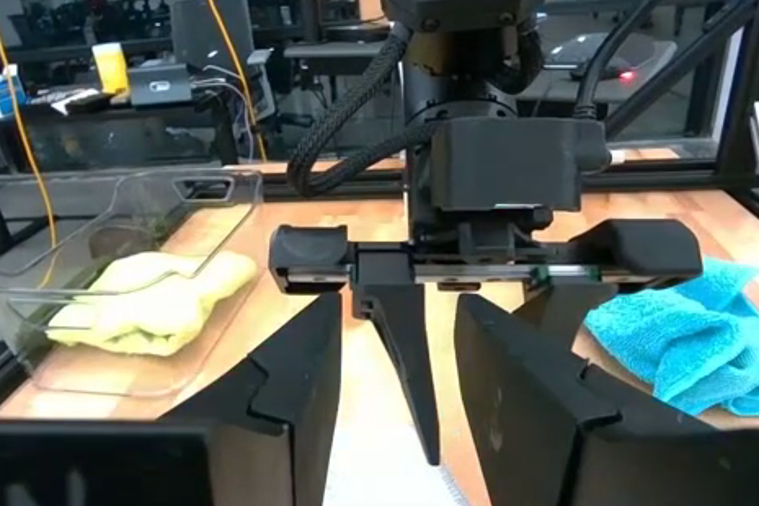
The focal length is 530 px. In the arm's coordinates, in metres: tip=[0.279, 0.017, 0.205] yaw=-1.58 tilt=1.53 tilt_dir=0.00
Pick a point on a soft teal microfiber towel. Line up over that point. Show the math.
Soft teal microfiber towel: pixel (686, 333)
Going straight down, the gripper lands: below the picture
Error right in the picture ≈ 0.204 m
Error up in the picture ≈ 0.214 m
Picture right, in the arm's axes = (cos(yaw), sin(yaw)) = (cos(-1.58), sin(-1.58)) = (-0.009, -1.000)
Picture up, in the arm's axes = (-sin(yaw), cos(yaw)) = (1.000, -0.009)
Move = error right · picture right + error up · picture up = 0.204 · (-0.009, -1.000) + 0.214 · (1.000, -0.009) = (0.212, -0.206) m
New position = tip + move = (0.279, 0.017) + (0.212, -0.206) = (0.491, -0.189) m
Length of the move = √(0.212² + (-0.206)²) = 0.296 m
Lined up before moving (within 0.02 m)? 0.296 ≥ 0.02, so no
